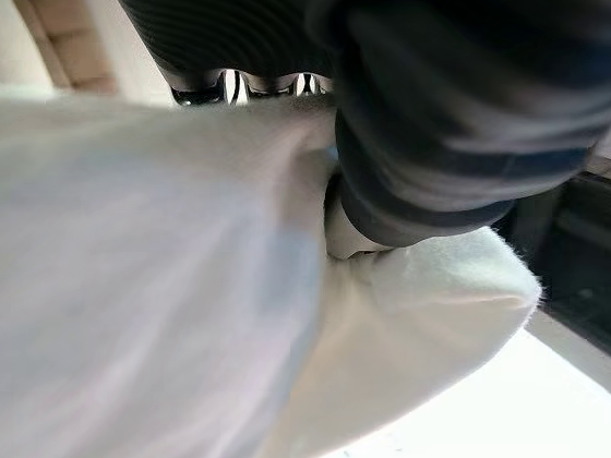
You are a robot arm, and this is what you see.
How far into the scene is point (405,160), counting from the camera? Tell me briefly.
In camera coordinates, point (405,160) has a depth of 5.8 cm.

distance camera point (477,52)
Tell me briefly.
The depth of point (477,52) is 4.3 cm.

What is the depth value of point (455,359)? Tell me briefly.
From the lens, point (455,359) is about 10.1 cm away.

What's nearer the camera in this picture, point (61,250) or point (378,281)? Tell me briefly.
Of point (61,250) and point (378,281), nearest the camera position is point (61,250).

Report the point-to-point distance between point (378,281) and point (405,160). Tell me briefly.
distance from point (378,281) to point (405,160) is roughly 4.6 cm

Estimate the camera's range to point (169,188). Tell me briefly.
The range from the camera to point (169,188) is 7.5 cm.

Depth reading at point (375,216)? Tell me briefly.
From the viewpoint of this photo, point (375,216) is 7.1 cm away.

